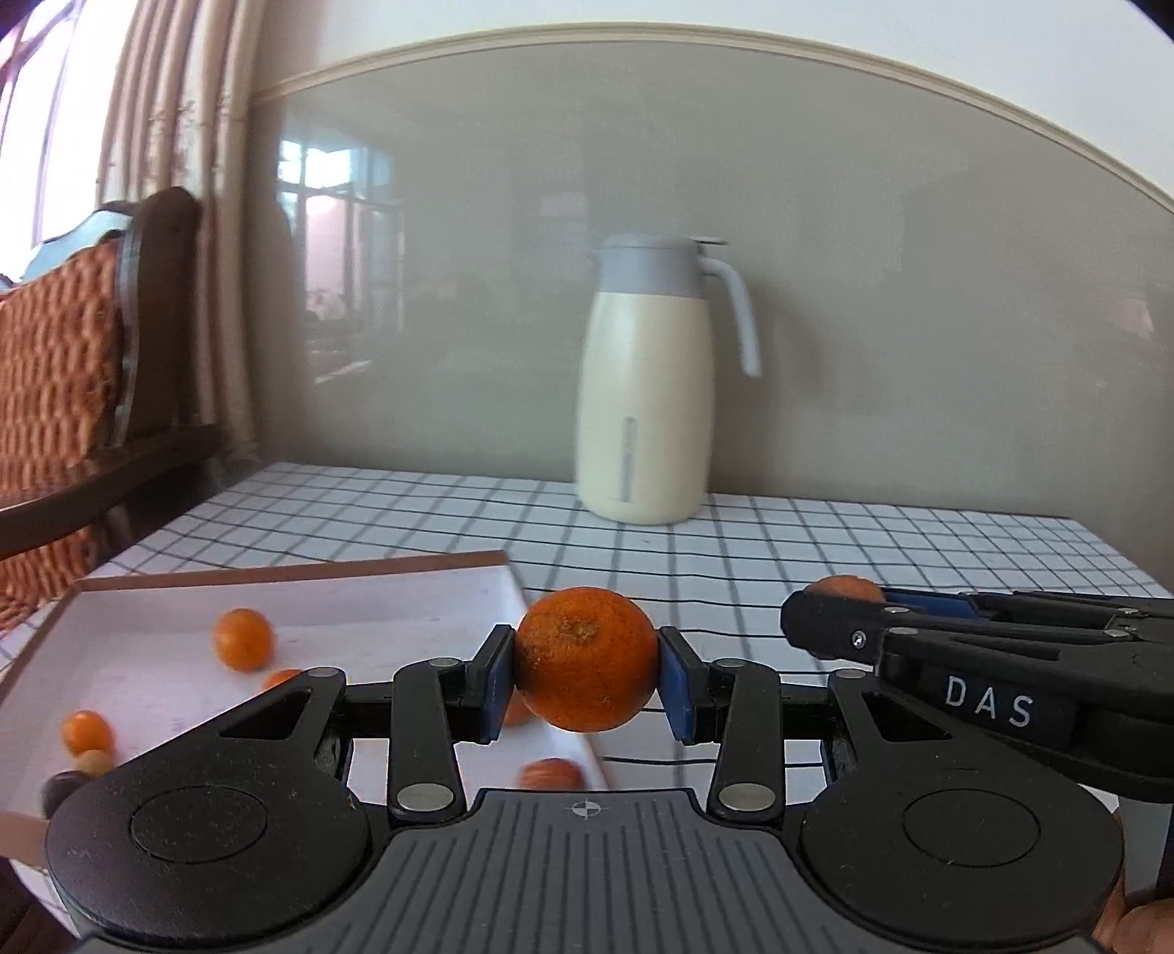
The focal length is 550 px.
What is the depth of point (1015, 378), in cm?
53.7
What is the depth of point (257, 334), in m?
0.645
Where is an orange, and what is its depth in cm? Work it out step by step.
Position in the image: (585, 643)
Edges: (585, 587), (585, 732)
Size in pixels = 732 - 587 = 145 px
Real size ≈ 3.7 cm
Distance = focal length × real size / size in pixels = 550 × 3.7 / 145 = 14.0 cm
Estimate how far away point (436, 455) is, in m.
0.671
